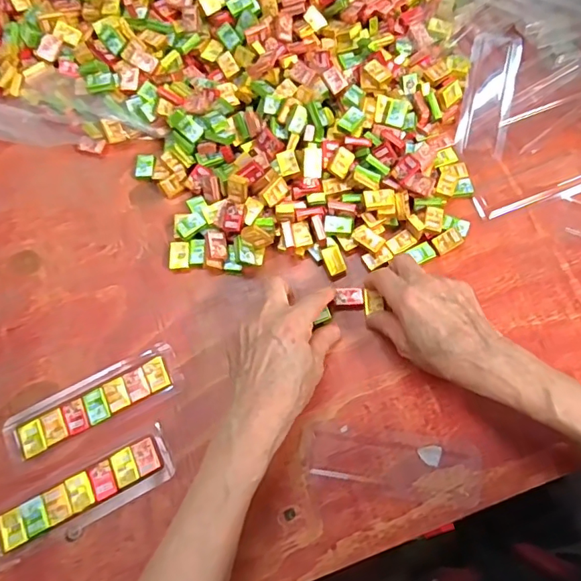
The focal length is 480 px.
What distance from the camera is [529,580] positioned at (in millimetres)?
397

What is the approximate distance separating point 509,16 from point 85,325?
533 millimetres

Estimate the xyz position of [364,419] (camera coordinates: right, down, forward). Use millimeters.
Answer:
(61, 105, 391)

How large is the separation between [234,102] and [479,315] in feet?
1.039

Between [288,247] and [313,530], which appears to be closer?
[313,530]

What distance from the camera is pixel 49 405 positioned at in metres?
0.410

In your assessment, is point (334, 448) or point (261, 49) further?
point (261, 49)

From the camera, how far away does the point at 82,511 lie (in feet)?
1.248

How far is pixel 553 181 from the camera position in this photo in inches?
17.76

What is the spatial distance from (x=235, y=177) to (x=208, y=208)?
4.1 cm

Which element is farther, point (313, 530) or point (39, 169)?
point (39, 169)

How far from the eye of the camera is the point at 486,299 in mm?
415

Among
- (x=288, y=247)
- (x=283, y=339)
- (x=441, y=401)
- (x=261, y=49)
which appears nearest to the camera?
(x=283, y=339)

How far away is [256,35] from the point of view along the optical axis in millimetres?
499

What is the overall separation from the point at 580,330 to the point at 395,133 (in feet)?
0.800

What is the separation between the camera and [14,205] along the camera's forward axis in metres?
0.495

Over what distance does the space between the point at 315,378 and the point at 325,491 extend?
3.50 inches

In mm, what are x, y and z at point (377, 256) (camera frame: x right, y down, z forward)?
(80, -30, 432)

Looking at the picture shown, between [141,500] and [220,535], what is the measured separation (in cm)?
10.8

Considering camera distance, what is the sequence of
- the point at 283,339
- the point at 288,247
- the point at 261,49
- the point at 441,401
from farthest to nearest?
the point at 261,49, the point at 288,247, the point at 441,401, the point at 283,339

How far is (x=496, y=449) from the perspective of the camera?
1.208 ft

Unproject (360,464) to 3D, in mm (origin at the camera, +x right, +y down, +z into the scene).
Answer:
(56, 136, 380)

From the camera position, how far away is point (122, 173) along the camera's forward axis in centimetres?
49.1
